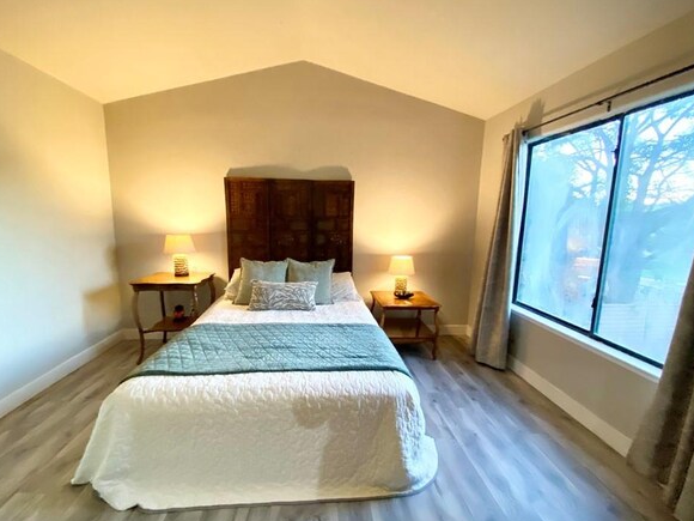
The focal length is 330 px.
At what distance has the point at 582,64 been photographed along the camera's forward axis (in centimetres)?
230

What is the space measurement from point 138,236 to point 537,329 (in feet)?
12.8

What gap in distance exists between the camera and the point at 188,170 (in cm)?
338

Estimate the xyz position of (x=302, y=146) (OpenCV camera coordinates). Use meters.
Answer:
(-0.47, -1.18, 3.48)

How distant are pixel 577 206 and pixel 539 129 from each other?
0.71 metres

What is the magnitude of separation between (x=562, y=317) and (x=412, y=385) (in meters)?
1.68

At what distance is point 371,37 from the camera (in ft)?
8.57

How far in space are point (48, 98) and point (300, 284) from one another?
8.08 ft

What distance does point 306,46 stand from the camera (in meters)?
3.08

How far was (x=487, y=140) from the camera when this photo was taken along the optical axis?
3.59m

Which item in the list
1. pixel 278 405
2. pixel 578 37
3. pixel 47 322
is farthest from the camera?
pixel 47 322

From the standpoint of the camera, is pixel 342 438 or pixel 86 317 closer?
pixel 342 438

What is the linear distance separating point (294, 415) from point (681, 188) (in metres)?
2.41

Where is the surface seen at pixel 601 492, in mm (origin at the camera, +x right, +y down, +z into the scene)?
(1290, 1181, 1691)

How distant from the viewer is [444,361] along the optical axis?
3.22 meters

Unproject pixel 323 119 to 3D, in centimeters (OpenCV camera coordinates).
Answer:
(-25, -147, 347)

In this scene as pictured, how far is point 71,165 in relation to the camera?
2.81 meters

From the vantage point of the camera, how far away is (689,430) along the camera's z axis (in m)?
1.50

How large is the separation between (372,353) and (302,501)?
31.1 inches

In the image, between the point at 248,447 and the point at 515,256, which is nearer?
the point at 248,447

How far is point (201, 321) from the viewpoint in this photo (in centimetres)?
243

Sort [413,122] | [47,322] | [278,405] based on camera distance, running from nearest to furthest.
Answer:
[278,405]
[47,322]
[413,122]

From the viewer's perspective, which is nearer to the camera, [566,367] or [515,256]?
[566,367]
